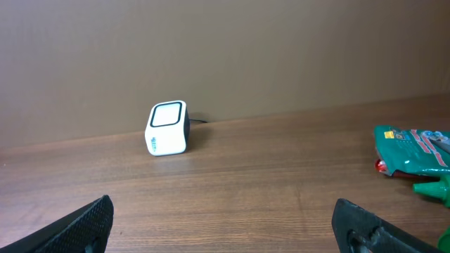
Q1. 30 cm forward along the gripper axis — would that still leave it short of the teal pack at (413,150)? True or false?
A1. False

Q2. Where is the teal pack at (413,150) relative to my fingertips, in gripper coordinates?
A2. The fingertips will meet the teal pack at (413,150) after a gripper-frame move of 282 mm right, 102 mm down and 222 mm forward.

